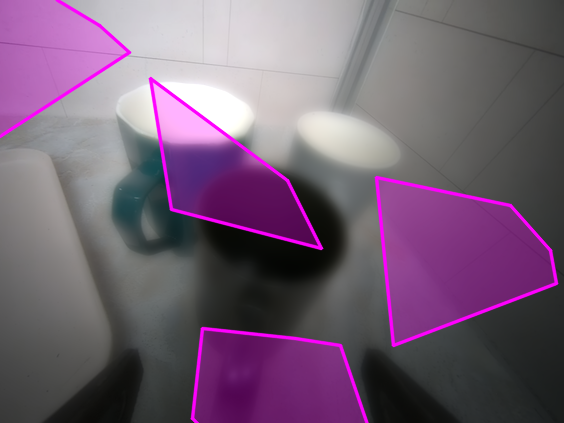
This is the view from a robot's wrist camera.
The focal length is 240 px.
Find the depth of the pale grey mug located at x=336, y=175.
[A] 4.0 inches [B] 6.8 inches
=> B
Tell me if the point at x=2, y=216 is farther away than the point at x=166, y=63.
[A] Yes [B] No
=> B
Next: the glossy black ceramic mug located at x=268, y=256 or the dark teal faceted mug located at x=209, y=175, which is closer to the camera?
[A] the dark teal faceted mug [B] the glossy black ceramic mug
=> A
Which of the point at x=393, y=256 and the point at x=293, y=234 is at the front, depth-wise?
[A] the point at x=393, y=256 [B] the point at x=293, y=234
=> B
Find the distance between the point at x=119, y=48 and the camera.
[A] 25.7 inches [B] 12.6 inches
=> B
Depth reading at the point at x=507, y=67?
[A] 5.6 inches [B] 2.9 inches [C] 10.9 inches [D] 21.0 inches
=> C
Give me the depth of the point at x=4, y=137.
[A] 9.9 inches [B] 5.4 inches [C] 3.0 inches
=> A
